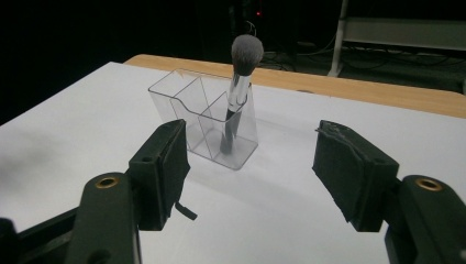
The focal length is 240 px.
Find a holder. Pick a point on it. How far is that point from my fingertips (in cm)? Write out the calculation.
Where the fingertips would meet: at (251, 145), depth ≈ 11.2 cm
Holder: at (189, 94), depth ≈ 31.8 cm
Ahead = object depth − fingertip depth = 31.8 − 11.2 = 20.6 cm
Right of the fingertips ≈ -6.6 cm
Down from the fingertips ≈ -5.7 cm
Total distance = √(ahead² + right² + down²) = √(20.6² + (-6.6)² + (-5.7)²) = 22.4 cm
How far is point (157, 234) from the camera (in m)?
0.268
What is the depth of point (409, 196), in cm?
6.1
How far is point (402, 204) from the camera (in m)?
0.063
